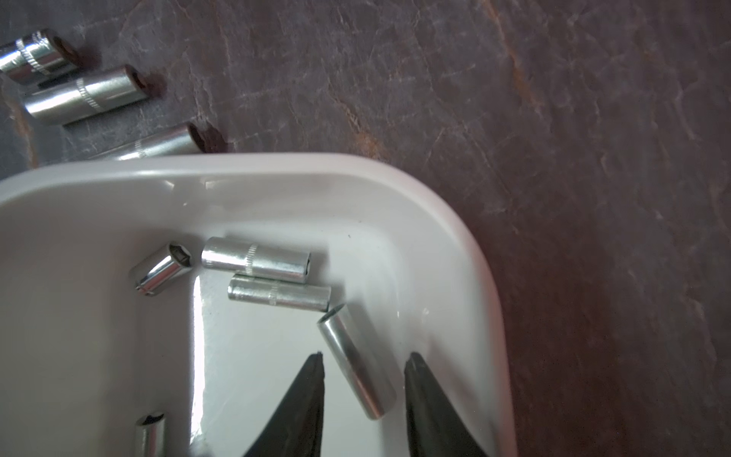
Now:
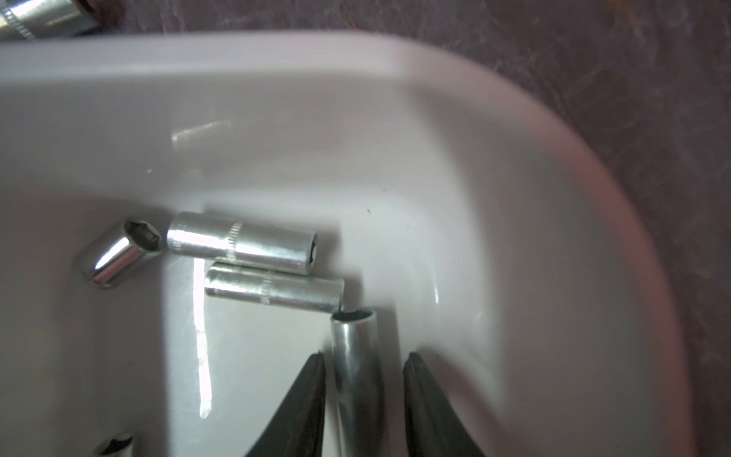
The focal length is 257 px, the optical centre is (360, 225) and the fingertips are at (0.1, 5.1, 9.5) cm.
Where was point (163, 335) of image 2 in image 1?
[192, 331]
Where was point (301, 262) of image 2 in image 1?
[300, 273]
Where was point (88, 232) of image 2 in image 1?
[139, 252]
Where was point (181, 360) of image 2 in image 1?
[204, 350]
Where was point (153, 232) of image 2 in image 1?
[185, 253]
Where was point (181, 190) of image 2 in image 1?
[208, 221]
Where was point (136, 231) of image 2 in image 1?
[173, 252]
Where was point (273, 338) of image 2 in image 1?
[277, 331]
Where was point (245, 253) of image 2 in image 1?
[259, 267]
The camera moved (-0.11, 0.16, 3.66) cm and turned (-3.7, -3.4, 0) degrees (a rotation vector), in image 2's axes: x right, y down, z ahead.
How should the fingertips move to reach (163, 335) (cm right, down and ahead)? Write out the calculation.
Match in image 1: (192, 331)
Lens distortion: small
Corrected for the turn = (192, 331) rotated by (3.7, 3.4, 0) degrees = (217, 309)
Shift in x = 217 - 163 = 54 px
Pixels from centre = 217 - 360 = -143 px
Depth = (focal length × move right - pixels from centre × move ahead) / shift = (257 × (-0.11) - (-143) × 3.66) / 54 = (-28.27 - (-523.38)) / 54 = 495.11 / 54 = 9.2 cm
Right of the camera ≈ -7.0 cm
Down from the camera ≈ 3.7 cm
Offset = (right, down, depth) - fingertips = (-7.0, 3.7, 9.2) - (0.1, 5.1, 9.5) = (-7.1, -1.4, -0.3) cm
Is that point where the fingertips would close? no
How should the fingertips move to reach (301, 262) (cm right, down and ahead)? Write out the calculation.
Match in image 1: (300, 273)
Lens distortion: small
Corrected for the turn = (300, 273) rotated by (3.7, 3.4, 0) degrees = (316, 256)
Shift in x = 316 - 301 = 15 px
Pixels from centre = 316 - 360 = -44 px
Depth = (focal length × move right - pixels from centre × move ahead) / shift = (257 × (-0.11) - (-44) × 3.66) / 15 = (-28.27 - (-161.04)) / 15 = 132.77 / 15 = 8.9 cm
Right of the camera = (x - centre x) × depth / focal length = (301 - 360) × 8.9 / 257 = -2.0 cm
Down from the camera = (y - centre y) × depth / focal length = (262 - 225) × 8.9 / 257 = 1.3 cm
Offset = (right, down, depth) - fingertips = (-2.0, 1.3, 8.9) - (0.1, 5.1, 9.5) = (-2.1, -3.8, -0.6) cm
Is that point where the fingertips would close? no
